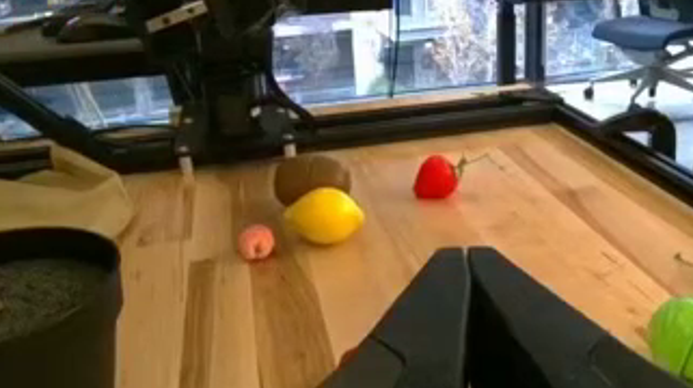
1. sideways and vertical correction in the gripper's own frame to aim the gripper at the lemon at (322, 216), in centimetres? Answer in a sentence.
To center the lemon at (322, 216) on the tool axis, the gripper moves 7.4 centimetres left and 16.6 centimetres down.
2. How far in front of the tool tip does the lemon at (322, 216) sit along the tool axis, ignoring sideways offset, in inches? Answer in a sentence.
The lemon at (322, 216) lies ahead of the gripper tips, along the gripper axis, by 14.6 inches.
